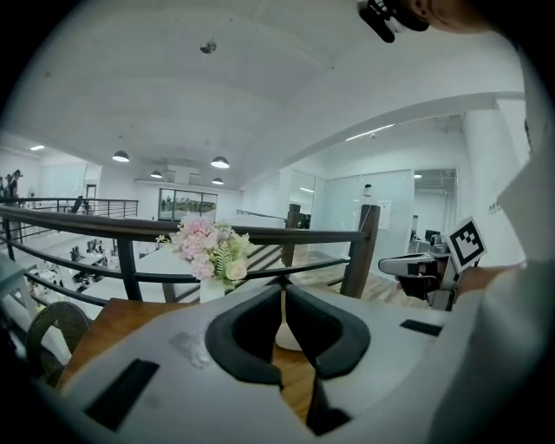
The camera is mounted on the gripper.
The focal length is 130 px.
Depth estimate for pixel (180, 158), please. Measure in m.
3.962 meters
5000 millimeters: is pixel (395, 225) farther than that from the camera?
no
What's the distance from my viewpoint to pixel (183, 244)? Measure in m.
0.211 meters
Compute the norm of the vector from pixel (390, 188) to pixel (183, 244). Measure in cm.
330.8 centimeters
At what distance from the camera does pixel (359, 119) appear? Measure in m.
1.038 meters
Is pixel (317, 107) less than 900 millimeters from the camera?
no
